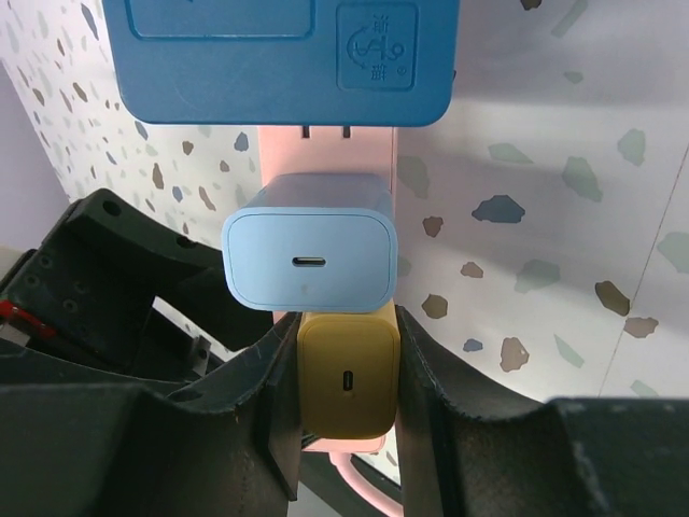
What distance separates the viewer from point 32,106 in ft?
1.453

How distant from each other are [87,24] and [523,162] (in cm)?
30.5

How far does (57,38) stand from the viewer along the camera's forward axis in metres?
0.325

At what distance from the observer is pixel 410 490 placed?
9.8 cm

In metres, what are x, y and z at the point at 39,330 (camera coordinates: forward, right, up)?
(0.142, -0.107, -0.022)

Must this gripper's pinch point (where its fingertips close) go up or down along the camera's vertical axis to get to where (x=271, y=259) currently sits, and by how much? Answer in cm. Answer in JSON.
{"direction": "up", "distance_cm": 1.9}

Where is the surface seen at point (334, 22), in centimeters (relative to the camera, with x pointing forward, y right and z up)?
(8.2, -0.4, 4.8)

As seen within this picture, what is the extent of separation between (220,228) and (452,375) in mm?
246

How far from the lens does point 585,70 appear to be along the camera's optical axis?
116 mm

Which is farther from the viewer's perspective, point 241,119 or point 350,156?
point 350,156

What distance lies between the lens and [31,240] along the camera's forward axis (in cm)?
54.8

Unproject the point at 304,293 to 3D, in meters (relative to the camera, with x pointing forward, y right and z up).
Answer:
(0.106, -0.012, -0.007)

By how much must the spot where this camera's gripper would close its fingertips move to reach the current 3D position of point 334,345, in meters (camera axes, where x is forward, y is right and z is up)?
(-0.037, -0.004, -0.003)

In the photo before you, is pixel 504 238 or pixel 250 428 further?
pixel 504 238

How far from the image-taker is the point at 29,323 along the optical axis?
0.462ft

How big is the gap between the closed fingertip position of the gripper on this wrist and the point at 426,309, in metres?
0.064

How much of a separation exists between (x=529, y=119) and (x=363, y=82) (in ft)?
0.229

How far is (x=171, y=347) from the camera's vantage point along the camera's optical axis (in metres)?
0.205

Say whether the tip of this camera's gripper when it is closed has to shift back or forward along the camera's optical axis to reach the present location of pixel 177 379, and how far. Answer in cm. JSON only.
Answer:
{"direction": "forward", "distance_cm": 3.7}

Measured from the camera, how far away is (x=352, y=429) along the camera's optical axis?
12.2cm

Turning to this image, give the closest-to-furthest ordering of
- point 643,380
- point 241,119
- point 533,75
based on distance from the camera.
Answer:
1. point 241,119
2. point 533,75
3. point 643,380

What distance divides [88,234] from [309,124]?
4.80 inches

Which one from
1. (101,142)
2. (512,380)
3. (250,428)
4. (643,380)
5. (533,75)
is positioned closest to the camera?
(250,428)

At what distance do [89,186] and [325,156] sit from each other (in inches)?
16.43

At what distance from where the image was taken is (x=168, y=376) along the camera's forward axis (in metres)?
0.183

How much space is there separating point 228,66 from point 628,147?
108 mm
